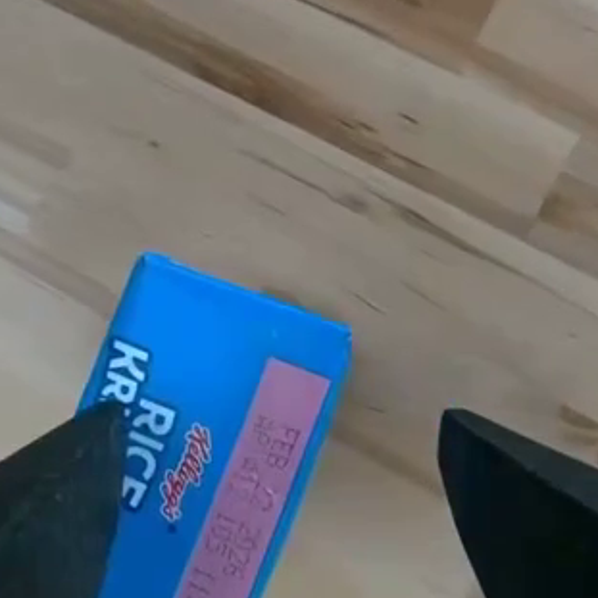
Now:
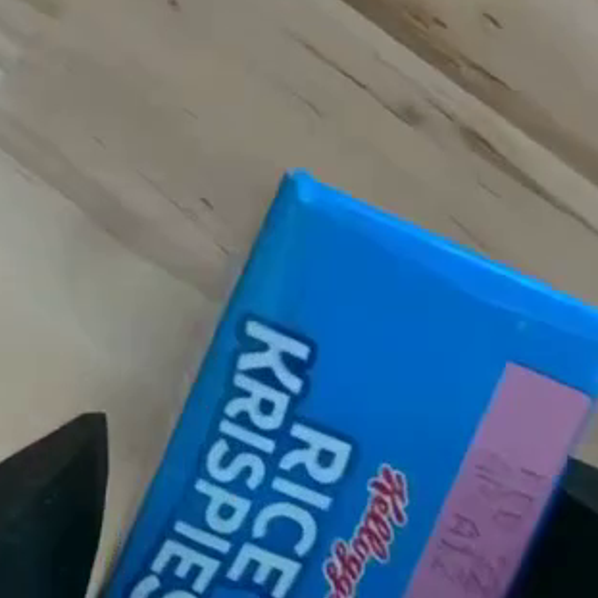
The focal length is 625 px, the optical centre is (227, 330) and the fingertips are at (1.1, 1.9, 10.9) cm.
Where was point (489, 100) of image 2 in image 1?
[416, 183]
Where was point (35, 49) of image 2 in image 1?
[51, 194]
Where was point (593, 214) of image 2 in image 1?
[518, 261]
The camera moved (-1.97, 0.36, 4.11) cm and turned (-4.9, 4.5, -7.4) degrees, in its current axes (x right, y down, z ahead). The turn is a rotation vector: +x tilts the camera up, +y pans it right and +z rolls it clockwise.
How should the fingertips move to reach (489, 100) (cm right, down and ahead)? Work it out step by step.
In image 1: (416, 183)
Lens distortion: small
With the camera's turn undone = (416, 183) rotated by (4.9, -4.5, 7.4) degrees = (388, 152)
Disparity in x = 388 − 489 = -101 px
Pixels from centre = 388 − 227 = 161 px
Depth = (focal length × move right − pixels from centre × move ahead) ÷ disparity = (625 × (-1.97) − 161 × 4.11) ÷ (-101) = (-1231.25 − 661.71) ÷ (-101) = -1892.96 ÷ (-101) = 18.7 cm
Right of the camera = (x − centre x) × depth ÷ focal length = (489 − 227) × 18.7 ÷ 625 = 7.8 cm
Down from the camera = (y − centre y) × depth ÷ focal length = (100 − 330) × 18.7 ÷ 625 = -6.9 cm
Offset = (right, down, depth) − fingertips = (7.8, -6.9, 18.7) − (1.1, 1.9, 10.9) = (6.7, -8.8, 7.8) cm
Between the fingers? no
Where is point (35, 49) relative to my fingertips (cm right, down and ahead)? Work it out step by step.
In image 1: (51, 194)
Lens distortion: small
With the camera's turn undone = (51, 194) rotated by (4.9, -4.5, 7.4) degrees = (15, 107)
Disparity in y = 107 − 49 = 58 px
Pixels from centre = 107 − 330 = -223 px
Depth = (focal length × move down − pixels from centre × move ahead) ÷ disparity = (625 × 0.36 − (-223) × 4.11) ÷ 58 = (225 − (-916.53)) ÷ 58 = 1141.53 ÷ 58 = 19.7 cm
Right of the camera ≈ -6.1 cm
Down from the camera ≈ -9.0 cm
Offset = (right, down, depth) − fingertips = (-6.1, -9.0, 19.7) − (1.1, 1.9, 10.9) = (-7.2, -10.9, 8.8) cm
Between the fingers? no
